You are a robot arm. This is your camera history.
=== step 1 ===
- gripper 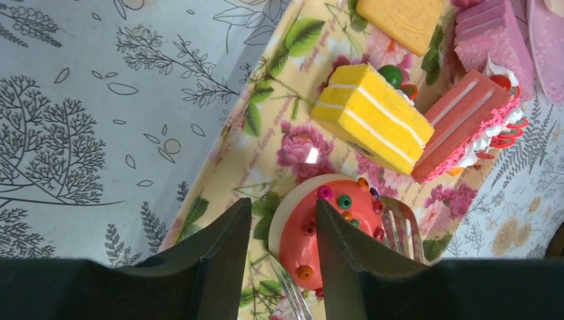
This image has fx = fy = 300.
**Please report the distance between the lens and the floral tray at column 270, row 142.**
roughly 16.1 cm

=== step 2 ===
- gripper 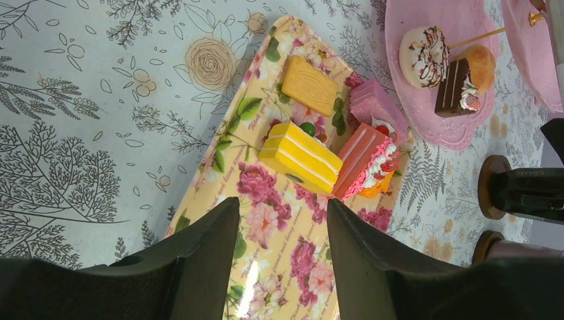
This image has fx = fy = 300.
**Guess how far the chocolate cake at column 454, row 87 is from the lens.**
roughly 37.6 cm

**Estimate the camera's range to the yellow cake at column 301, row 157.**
roughly 23.6 cm

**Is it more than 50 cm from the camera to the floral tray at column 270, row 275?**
nope

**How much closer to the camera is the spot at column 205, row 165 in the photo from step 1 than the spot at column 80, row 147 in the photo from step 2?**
4.8 cm

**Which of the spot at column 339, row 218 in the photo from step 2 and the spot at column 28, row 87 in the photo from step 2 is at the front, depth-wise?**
the spot at column 339, row 218 in the photo from step 2

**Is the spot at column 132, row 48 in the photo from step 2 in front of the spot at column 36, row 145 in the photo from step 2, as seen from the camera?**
nope

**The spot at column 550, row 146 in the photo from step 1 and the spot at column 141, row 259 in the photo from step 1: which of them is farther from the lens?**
the spot at column 550, row 146 in the photo from step 1

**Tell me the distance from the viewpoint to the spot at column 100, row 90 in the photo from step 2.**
roughly 19.0 cm

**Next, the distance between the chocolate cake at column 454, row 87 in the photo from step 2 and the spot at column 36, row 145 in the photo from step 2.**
roughly 41.9 cm

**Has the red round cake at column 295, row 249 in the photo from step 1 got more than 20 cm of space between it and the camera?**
nope

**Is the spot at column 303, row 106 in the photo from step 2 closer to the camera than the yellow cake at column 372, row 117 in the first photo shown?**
nope

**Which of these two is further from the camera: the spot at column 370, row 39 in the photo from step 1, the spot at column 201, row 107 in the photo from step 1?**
the spot at column 370, row 39 in the photo from step 1

